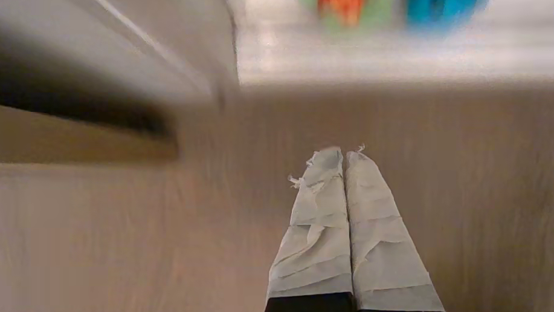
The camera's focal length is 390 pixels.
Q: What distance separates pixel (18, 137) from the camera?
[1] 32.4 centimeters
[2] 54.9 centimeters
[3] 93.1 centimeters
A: 1
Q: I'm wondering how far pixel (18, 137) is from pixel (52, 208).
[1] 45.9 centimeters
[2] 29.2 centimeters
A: 1
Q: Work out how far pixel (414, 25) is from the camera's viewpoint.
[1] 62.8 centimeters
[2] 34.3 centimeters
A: 1
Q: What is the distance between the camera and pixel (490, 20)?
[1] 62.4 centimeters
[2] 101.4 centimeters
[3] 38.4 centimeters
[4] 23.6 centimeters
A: 1
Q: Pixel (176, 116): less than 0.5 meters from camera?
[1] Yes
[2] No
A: 2
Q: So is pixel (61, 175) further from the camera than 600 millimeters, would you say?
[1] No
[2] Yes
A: 2
